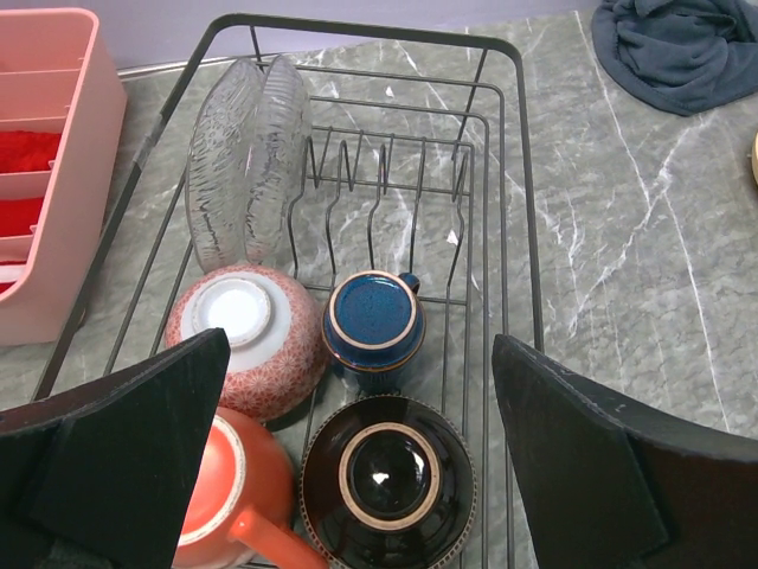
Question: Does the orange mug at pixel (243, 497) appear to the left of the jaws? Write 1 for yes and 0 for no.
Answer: 1

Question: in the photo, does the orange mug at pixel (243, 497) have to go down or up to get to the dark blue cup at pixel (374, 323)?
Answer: up

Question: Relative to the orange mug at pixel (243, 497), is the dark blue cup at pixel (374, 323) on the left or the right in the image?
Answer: right

